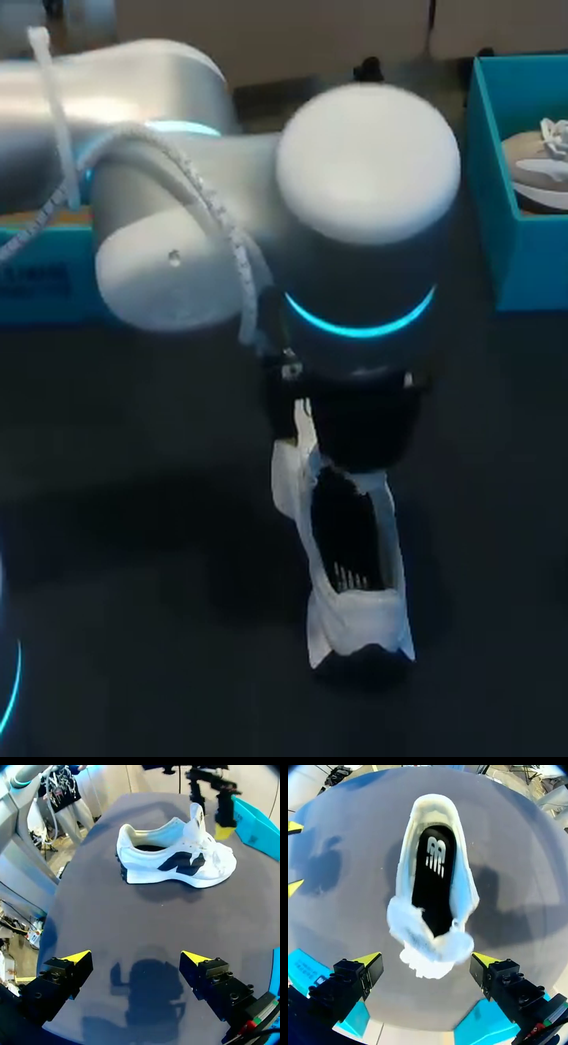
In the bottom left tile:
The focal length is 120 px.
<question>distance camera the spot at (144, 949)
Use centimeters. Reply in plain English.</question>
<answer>From the lens, the spot at (144, 949) is about 22.0 cm away.</answer>
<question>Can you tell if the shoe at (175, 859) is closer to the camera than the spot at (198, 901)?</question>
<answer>Yes</answer>
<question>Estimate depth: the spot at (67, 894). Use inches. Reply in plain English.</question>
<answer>Seen from the camera, the spot at (67, 894) lies at a depth of 11.5 in.</answer>
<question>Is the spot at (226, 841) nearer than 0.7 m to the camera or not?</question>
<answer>Yes</answer>
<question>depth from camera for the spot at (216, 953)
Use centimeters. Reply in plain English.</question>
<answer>The distance between the lens and the spot at (216, 953) is 19.7 cm.</answer>
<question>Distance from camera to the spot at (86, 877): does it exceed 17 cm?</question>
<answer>Yes</answer>
